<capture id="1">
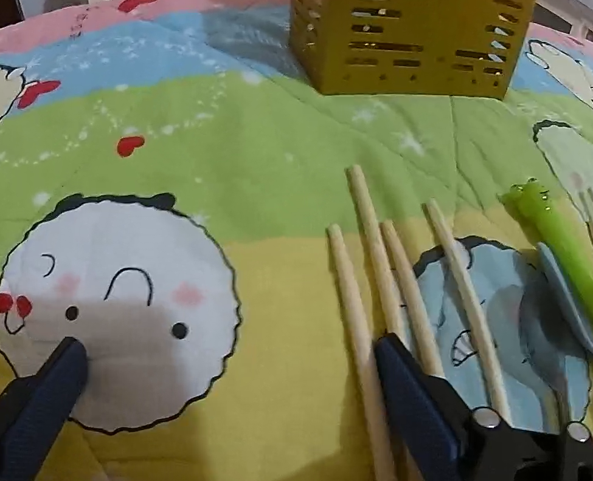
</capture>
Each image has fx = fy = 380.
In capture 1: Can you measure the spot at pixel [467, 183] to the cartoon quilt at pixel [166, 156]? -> roughly 5.6 inches
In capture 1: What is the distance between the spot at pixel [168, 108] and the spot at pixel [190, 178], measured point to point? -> 2.2 inches or so.
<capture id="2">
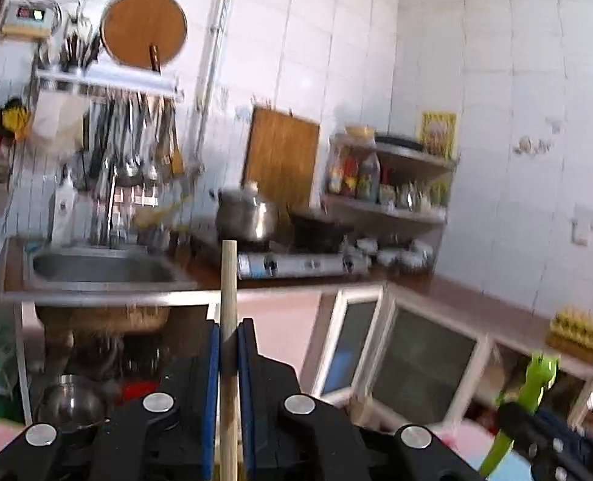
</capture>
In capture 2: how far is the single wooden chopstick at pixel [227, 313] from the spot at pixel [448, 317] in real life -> It's about 60.3 inches.
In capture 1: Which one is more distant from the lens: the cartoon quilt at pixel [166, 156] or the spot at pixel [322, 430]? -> That's the cartoon quilt at pixel [166, 156].
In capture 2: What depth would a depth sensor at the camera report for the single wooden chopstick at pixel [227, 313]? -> Maybe 4.9 inches.
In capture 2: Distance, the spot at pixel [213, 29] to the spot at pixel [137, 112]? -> 21.0 inches or so.
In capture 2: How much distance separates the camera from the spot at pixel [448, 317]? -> Estimated at 57.8 inches.
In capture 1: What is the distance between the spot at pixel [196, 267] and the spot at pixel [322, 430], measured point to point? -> Close to 2.8 inches.
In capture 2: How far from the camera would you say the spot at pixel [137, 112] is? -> I'd estimate 51.4 inches.
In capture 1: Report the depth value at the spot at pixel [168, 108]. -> I'd estimate 7.1 inches.
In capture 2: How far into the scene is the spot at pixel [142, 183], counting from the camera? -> It's roughly 53.4 inches from the lens.
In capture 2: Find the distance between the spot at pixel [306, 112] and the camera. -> 75.7 inches.
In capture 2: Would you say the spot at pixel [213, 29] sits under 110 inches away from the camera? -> Yes.
